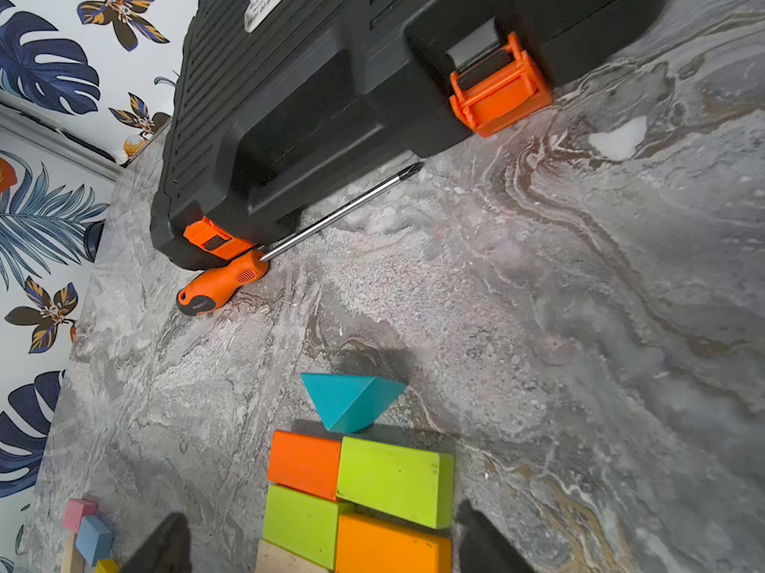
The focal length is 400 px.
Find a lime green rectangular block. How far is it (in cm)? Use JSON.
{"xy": [398, 480], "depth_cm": 19.6}
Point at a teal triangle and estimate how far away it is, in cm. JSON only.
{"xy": [350, 400], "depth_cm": 21.1}
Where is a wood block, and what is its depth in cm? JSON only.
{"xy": [394, 563], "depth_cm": 18.9}
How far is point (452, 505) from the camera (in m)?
0.189
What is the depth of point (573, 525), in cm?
15.6
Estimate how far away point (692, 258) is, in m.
0.152
